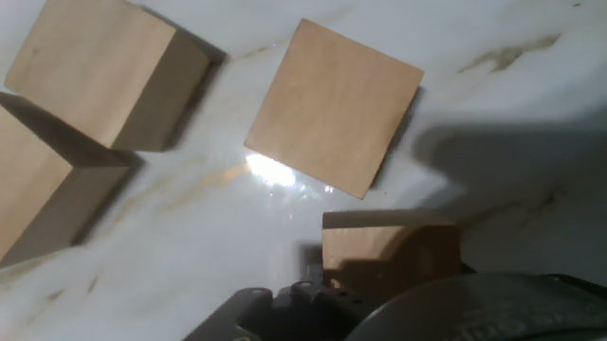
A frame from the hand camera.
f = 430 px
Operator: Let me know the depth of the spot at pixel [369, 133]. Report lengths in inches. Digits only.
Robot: 7.6
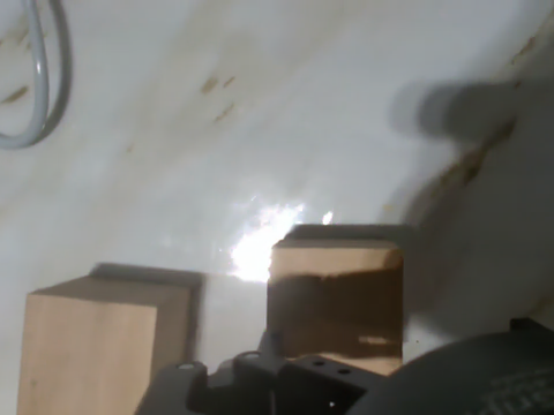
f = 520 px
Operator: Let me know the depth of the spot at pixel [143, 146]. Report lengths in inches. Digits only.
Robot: 11.3
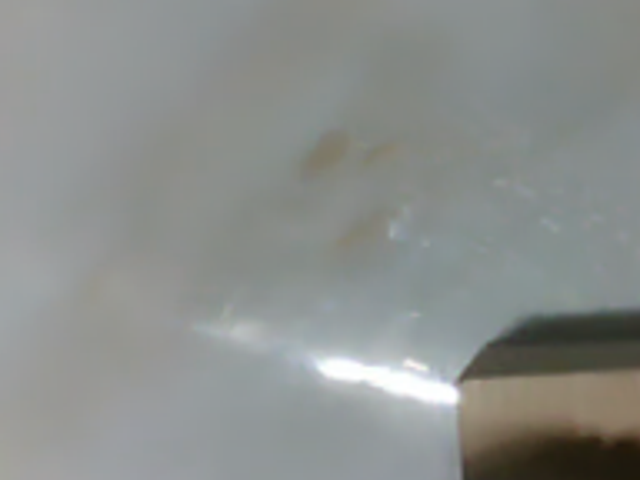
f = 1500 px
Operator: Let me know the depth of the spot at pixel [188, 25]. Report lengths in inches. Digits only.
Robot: 12.4
